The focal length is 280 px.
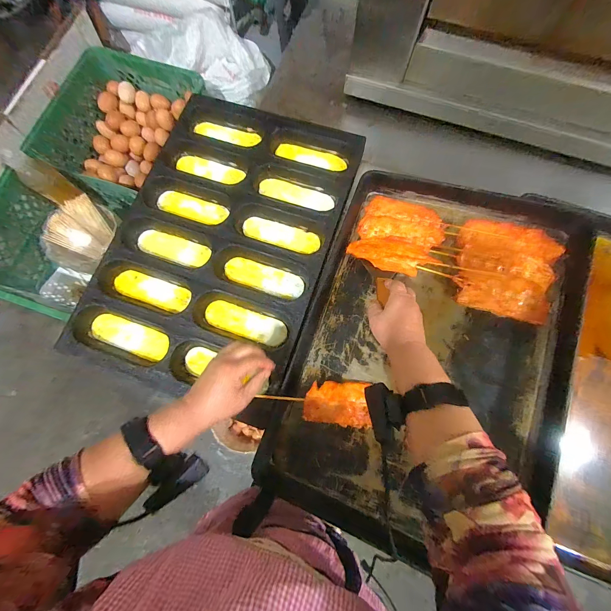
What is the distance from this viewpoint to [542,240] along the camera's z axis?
1.616 feet

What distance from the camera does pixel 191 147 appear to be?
620 mm

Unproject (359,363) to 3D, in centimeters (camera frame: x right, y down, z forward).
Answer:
(9.9, 10.6, 50.2)

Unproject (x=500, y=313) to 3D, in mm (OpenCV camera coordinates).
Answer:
(338, 14, 477)

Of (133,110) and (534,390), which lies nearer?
(534,390)

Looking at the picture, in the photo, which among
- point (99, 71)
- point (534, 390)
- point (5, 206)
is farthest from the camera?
point (99, 71)

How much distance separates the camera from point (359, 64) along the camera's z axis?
1.947 ft

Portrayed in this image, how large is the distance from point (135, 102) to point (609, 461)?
52.76 inches

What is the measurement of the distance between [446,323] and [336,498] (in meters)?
0.348

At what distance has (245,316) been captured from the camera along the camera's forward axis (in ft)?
1.705

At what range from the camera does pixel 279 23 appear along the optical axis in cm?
87.7

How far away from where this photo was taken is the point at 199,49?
3.048ft

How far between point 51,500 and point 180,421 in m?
0.129

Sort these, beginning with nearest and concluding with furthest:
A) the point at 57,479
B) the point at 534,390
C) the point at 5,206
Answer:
the point at 57,479 → the point at 534,390 → the point at 5,206

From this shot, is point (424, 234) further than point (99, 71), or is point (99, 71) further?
point (99, 71)

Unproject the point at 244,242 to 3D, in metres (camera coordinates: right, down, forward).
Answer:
(-0.116, -0.119, 0.525)

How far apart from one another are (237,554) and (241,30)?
140.3 centimetres

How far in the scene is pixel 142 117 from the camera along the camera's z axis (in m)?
0.780

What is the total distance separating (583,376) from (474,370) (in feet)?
0.694

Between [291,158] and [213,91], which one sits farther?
[213,91]

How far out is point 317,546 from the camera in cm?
37.3

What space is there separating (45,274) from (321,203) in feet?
2.578

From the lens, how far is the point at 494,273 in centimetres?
49.5
